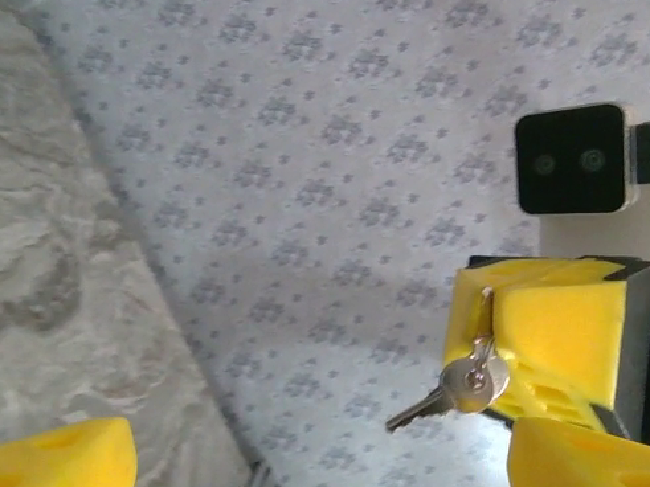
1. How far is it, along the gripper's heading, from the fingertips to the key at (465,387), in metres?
0.040 metres
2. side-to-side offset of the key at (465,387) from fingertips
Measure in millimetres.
Right: 38 millimetres
